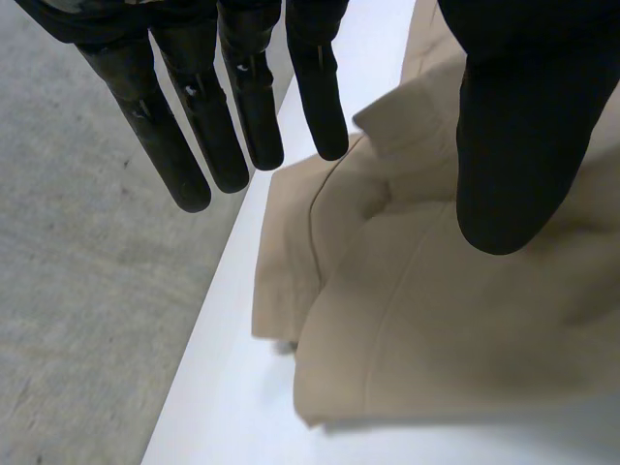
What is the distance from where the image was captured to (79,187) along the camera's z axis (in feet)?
1.55

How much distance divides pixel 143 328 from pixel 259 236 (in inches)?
7.43

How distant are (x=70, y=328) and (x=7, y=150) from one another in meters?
0.22

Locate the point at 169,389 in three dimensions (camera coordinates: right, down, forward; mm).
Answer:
(-177, 193, 472)

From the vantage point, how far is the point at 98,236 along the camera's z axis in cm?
47.1

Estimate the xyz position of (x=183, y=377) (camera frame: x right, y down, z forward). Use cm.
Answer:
(-15.1, 16.8, 44.8)

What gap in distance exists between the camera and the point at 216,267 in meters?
0.54

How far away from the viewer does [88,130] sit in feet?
1.62

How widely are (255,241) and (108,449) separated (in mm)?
288

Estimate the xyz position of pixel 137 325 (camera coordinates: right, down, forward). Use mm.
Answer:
(-217, 113, 471)

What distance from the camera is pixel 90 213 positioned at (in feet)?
1.55

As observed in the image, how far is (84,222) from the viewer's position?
46.7 cm

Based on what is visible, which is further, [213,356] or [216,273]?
[216,273]

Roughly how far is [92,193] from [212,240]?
164mm

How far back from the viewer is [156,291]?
49.4cm

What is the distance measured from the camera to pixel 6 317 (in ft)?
1.33

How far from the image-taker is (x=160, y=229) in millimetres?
515

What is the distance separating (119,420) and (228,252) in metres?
0.24

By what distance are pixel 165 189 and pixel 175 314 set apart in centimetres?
17.3
